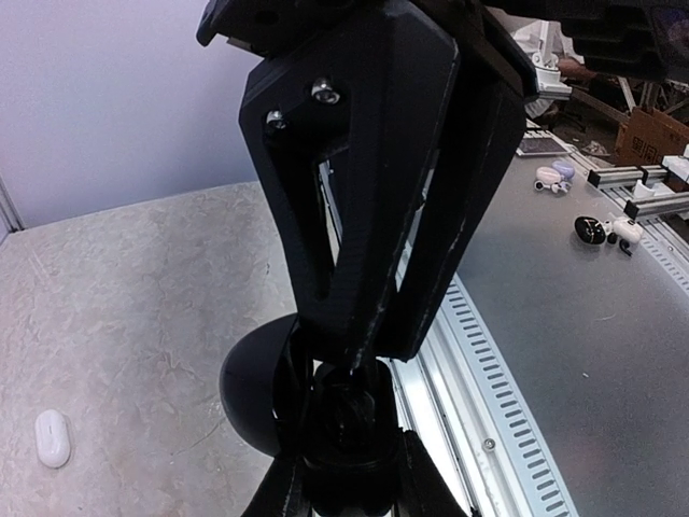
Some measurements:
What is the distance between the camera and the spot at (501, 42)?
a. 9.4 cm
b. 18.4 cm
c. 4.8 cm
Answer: a. 9.4 cm
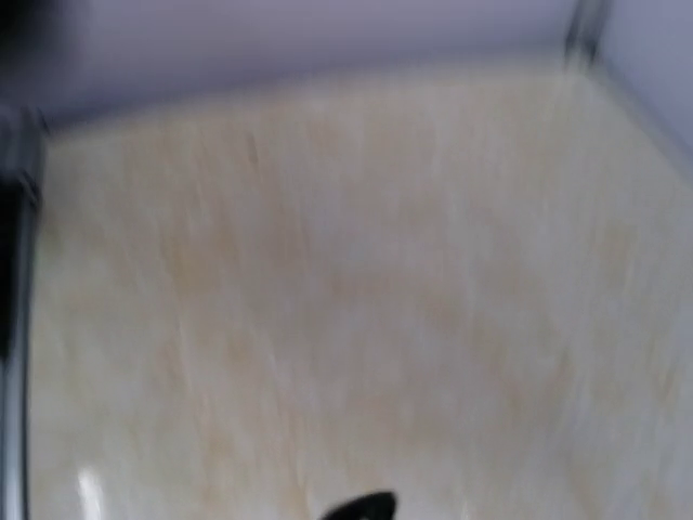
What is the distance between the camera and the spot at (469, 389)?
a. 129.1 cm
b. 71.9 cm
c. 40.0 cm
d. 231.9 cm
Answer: c. 40.0 cm
